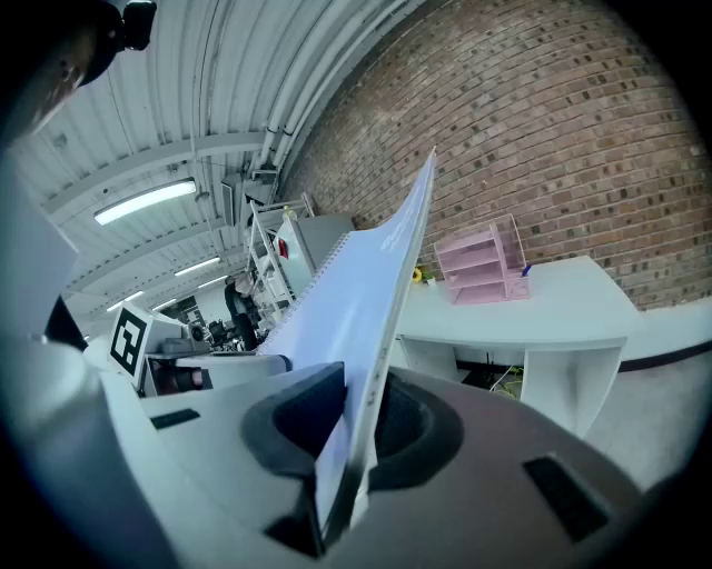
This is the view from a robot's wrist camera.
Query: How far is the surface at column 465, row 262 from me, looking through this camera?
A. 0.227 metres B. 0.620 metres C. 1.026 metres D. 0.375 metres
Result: B. 0.620 metres
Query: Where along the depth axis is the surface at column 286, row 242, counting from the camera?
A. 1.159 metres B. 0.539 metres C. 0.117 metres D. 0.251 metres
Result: A. 1.159 metres
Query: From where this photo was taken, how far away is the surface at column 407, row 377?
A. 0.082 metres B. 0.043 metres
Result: A. 0.082 metres
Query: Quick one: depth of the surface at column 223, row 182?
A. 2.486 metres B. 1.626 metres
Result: B. 1.626 metres
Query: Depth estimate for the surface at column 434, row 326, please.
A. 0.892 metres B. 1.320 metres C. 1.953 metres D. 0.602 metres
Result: D. 0.602 metres
